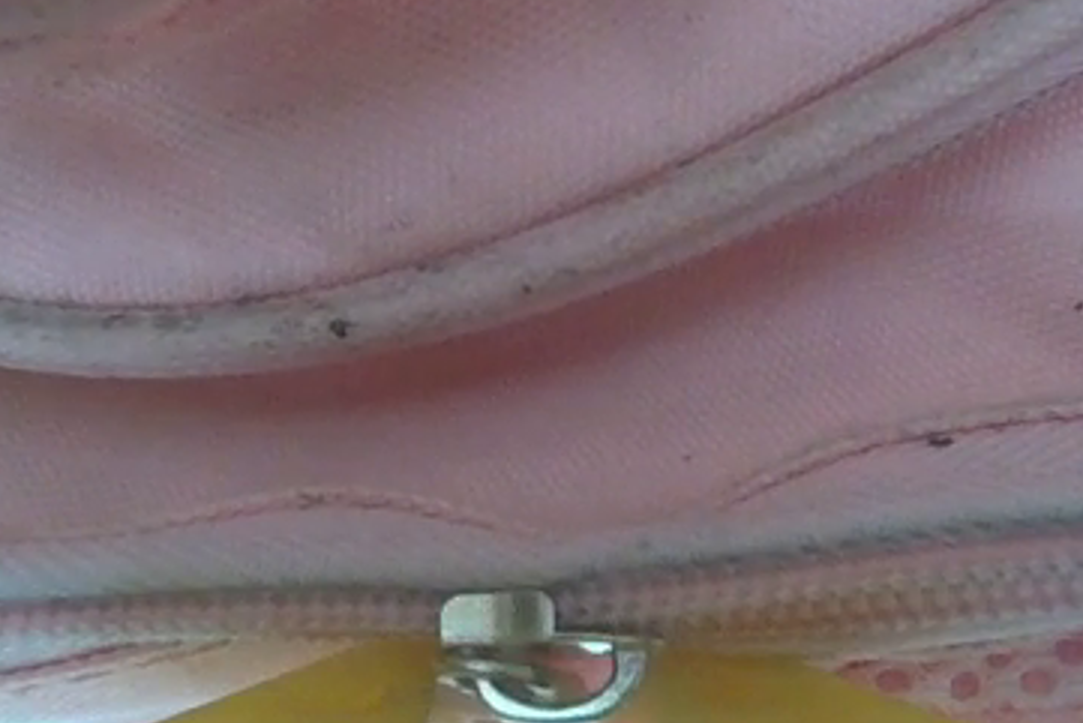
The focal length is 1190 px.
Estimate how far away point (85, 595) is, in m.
0.084
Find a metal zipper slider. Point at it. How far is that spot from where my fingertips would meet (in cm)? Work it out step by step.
Where the fingertips would meet: pixel (544, 690), depth ~ 9.3 cm
Metal zipper slider: pixel (541, 676), depth ~ 8.3 cm
Forward = object depth - fingertip depth = 8.3 - 9.3 = -1.0 cm
Right of the fingertips ~ 0.0 cm
Down from the fingertips ~ -0.5 cm
Straight-line distance = sqrt(forward**2 + right**2 + down**2) = sqrt((-1.0)**2 + 0.0**2 + (-0.5)**2) = 1.1 cm
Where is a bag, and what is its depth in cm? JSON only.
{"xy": [715, 82], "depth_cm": 7.6}
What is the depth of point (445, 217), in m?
0.079
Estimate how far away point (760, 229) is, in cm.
8.4
